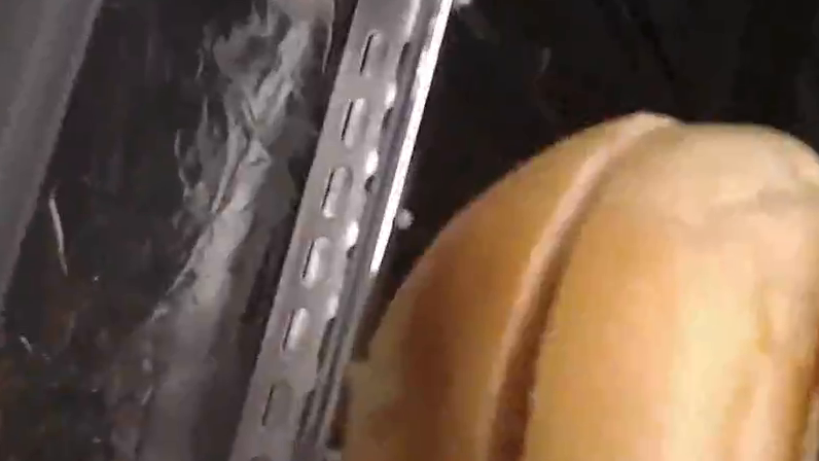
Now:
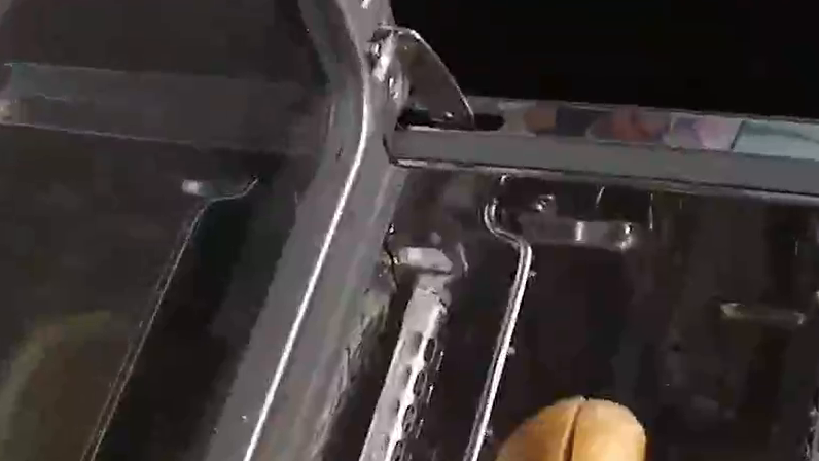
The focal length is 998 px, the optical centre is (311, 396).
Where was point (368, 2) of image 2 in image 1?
out of view
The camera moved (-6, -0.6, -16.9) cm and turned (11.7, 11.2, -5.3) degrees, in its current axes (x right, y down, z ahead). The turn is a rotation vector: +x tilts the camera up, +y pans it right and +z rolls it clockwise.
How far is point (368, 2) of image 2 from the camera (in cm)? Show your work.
Same point in image 1: out of view, so can't triangulate
Estimated depth ≈ 28.0 cm
